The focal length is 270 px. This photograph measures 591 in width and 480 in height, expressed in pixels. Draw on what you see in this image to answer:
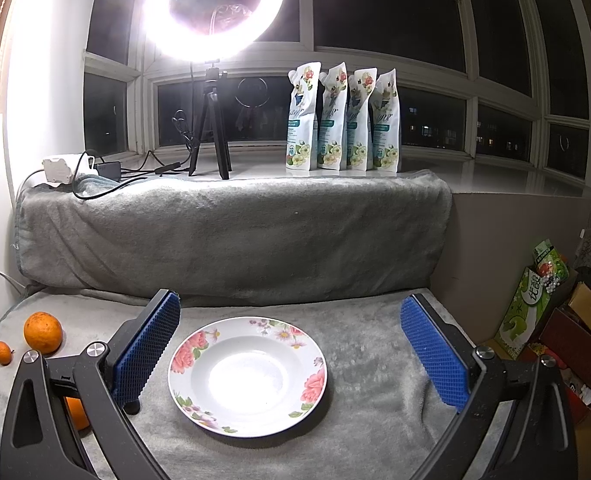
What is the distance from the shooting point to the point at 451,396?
0.218 ft

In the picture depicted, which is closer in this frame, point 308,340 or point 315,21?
point 308,340

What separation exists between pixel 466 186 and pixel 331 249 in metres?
0.318

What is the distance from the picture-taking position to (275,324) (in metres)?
0.346

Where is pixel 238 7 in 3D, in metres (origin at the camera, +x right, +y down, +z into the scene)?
(-0.101, -0.416, 0.337)

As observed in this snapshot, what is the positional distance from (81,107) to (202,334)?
2.370ft

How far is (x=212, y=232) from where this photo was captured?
361mm

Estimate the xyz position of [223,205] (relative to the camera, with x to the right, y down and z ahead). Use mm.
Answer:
(-99, -46, 355)

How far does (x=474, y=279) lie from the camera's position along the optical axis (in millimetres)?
488

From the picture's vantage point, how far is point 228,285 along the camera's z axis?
399 millimetres

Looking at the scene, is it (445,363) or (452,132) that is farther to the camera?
(452,132)

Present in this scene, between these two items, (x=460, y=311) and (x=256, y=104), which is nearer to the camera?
(x=460, y=311)

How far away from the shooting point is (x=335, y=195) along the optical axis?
0.374 m

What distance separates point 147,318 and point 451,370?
109 millimetres

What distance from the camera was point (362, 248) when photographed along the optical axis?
0.408 metres

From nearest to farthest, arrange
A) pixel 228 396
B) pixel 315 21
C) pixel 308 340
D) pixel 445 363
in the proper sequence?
pixel 445 363 → pixel 228 396 → pixel 308 340 → pixel 315 21

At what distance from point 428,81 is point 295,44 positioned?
64.7 cm

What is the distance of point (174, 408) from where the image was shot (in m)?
0.236

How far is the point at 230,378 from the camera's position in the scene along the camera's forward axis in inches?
11.22

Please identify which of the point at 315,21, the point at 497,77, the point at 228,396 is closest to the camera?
the point at 228,396

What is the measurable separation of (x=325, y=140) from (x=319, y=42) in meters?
0.741

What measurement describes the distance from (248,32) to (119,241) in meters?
0.406

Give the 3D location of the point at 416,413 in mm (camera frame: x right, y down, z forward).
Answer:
(132, 193, 225)
